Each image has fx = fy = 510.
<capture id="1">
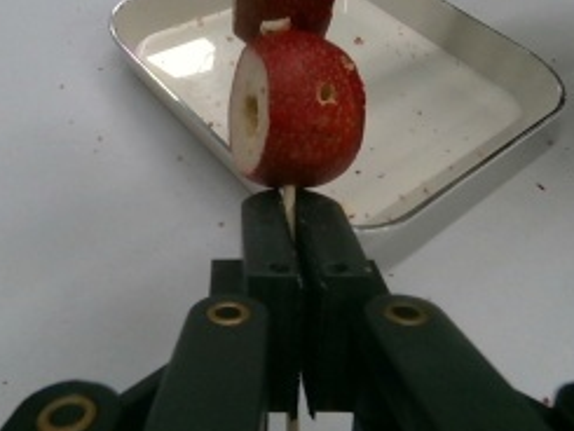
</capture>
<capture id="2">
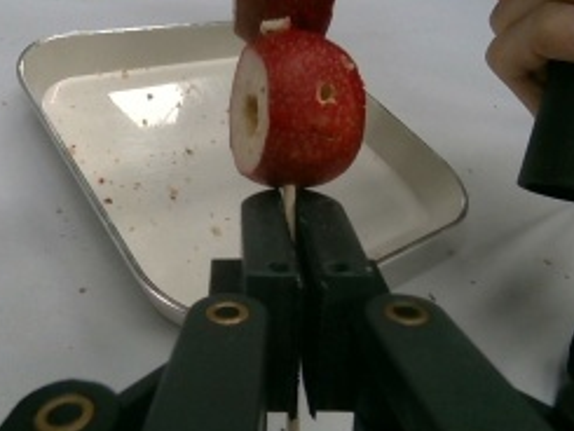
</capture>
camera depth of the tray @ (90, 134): 191 mm
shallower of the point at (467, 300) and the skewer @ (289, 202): The skewer @ (289, 202)
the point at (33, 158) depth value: 178 mm
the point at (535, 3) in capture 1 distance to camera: 306 mm
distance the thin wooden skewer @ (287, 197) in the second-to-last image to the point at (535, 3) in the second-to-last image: 278 mm
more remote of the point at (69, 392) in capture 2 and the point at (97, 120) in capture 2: The point at (97, 120) in capture 2
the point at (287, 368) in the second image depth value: 78 mm
